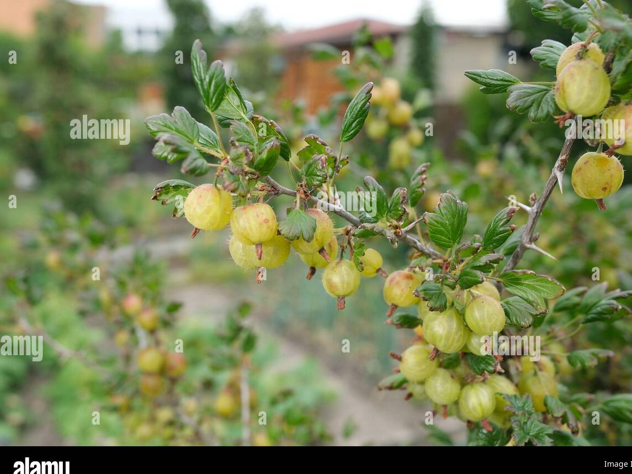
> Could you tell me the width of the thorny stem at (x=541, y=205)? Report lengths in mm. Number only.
4
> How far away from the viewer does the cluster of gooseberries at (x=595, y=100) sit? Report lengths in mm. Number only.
196
